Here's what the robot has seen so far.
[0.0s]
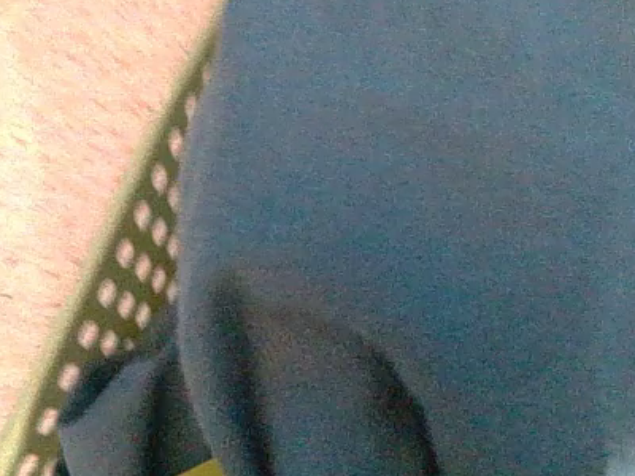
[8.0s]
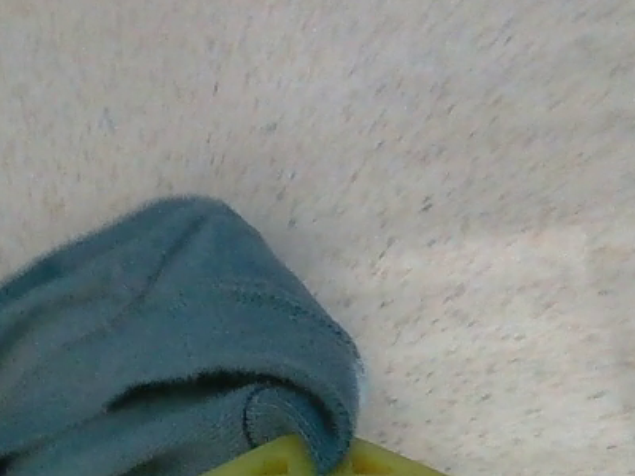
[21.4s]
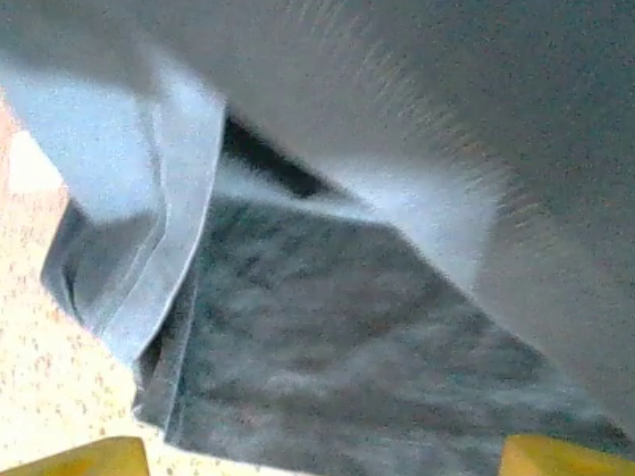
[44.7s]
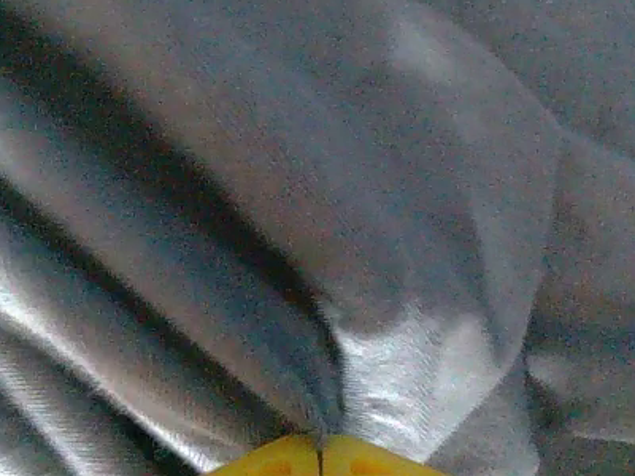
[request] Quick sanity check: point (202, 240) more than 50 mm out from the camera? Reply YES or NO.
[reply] YES
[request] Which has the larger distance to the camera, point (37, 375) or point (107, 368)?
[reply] Point (37, 375)
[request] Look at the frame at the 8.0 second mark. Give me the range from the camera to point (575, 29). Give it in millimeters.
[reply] 355 mm
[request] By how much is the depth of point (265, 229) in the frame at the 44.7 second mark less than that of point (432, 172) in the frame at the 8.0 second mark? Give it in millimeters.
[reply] 234 mm
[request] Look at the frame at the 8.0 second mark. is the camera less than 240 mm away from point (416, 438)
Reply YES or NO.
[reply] NO
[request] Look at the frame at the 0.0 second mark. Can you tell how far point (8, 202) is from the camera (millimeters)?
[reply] 303 mm
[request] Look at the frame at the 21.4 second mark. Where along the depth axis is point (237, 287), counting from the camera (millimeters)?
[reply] 240 mm
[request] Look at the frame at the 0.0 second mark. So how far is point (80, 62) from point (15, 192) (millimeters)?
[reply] 78 mm
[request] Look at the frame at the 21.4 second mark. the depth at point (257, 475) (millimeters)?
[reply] 213 mm
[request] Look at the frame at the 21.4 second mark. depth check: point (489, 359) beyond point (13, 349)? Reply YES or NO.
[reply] NO
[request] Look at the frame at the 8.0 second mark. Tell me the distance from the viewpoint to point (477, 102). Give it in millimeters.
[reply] 351 mm
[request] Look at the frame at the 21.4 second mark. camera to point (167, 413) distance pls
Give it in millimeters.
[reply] 219 mm
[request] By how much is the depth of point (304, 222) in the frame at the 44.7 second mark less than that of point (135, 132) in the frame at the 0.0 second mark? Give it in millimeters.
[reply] 203 mm
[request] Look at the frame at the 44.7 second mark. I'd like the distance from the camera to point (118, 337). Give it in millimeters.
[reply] 107 mm
